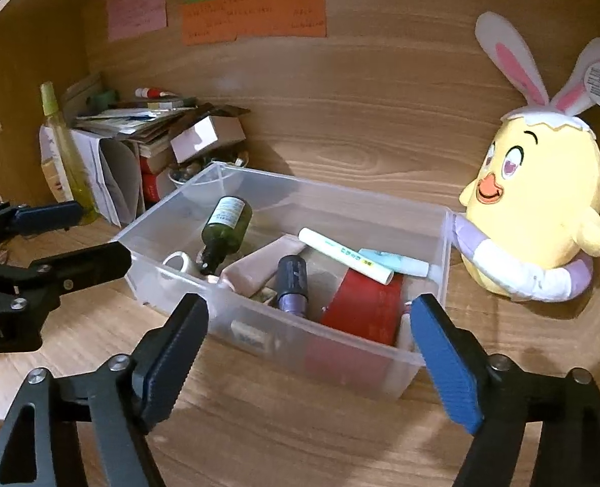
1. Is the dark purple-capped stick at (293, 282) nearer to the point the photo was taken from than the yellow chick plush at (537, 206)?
No.
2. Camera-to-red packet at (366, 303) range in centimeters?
Around 25.8 centimetres.
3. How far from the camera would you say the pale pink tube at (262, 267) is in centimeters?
Around 28.9 centimetres.
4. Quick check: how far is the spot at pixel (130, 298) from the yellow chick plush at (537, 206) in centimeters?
Around 38.0 centimetres.
